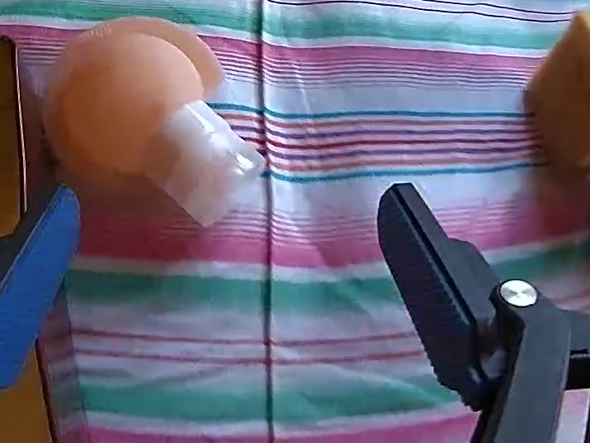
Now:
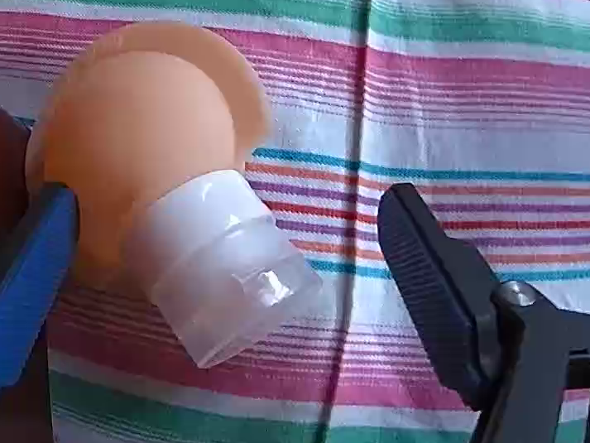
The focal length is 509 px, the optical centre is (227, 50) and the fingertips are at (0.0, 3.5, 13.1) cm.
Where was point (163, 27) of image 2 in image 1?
[139, 22]
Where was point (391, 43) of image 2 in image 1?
[278, 40]
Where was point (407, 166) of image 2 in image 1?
[296, 112]
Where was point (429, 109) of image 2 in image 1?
[306, 78]
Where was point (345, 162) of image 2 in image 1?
[255, 109]
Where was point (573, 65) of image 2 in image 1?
[407, 48]
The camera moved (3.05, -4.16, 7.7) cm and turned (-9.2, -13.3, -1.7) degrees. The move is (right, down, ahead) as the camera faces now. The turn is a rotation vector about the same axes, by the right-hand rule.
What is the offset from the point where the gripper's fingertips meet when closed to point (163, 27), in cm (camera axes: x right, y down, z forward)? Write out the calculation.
Match in image 1: (139, 22)
Lens distortion: small
Corrected for the turn = (139, 22) rotated by (9.2, 13.3, 1.7) degrees = (260, -62)
Shift in x = 260 - 163 = 97 px
Pixels from centre = 260 - 227 = 33 px
Depth = (focal length * move right - pixels from centre * move ahead) / shift = (509 * 3.05 - 33 * 7.7) / 97 = (1552.45 - 254.1) / 97 = 1298.35 / 97 = 13.4 cm
Right of the camera = (x - centre x) * depth / focal length = (163 - 227) * 13.4 / 509 = -1.7 cm
Down from the camera = (y - centre y) * depth / focal length = (27 - 50) * 13.4 / 509 = -0.6 cm
Offset = (right, down, depth) - fingertips = (-1.7, -0.6, 13.4) - (0.0, 3.5, 13.1) = (-1.7, -4.1, 0.3) cm
Would the fingertips close on that exact spot? no
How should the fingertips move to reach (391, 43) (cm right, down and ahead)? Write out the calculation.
Match in image 1: (278, 40)
Lens distortion: small
Corrected for the turn = (278, 40) rotated by (9.2, 13.3, 1.7) degrees = (406, -42)
Shift in y = -42 - 43 = -85 px
Pixels from centre = -42 - 50 = -92 px
Depth = (focal length * move down - pixels from centre * move ahead) / shift = (509 * (-4.16) - (-92) * 7.7) / (-85) = (-2117.44 - (-708.4)) / (-85) = -1409.04 / (-85) = 16.6 cm
Right of the camera: about 5.6 cm
Down from the camera: about -0.2 cm
Offset = (right, down, depth) - fingertips = (5.6, -0.2, 16.6) - (0.0, 3.5, 13.1) = (5.6, -3.7, 3.5) cm
Would the fingertips close on that exact spot? no
